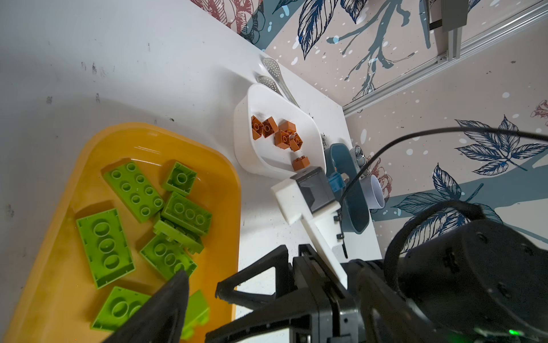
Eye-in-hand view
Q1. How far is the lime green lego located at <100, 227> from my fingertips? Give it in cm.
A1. The lime green lego located at <100, 227> is 19.9 cm away.

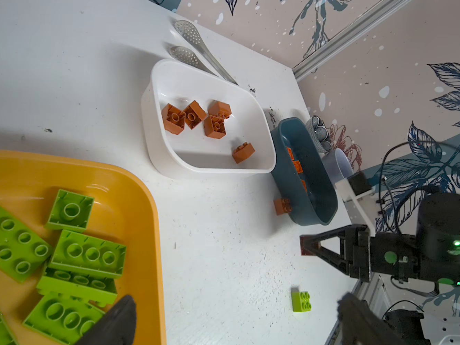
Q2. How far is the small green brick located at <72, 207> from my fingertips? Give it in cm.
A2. The small green brick located at <72, 207> is 21.1 cm away.

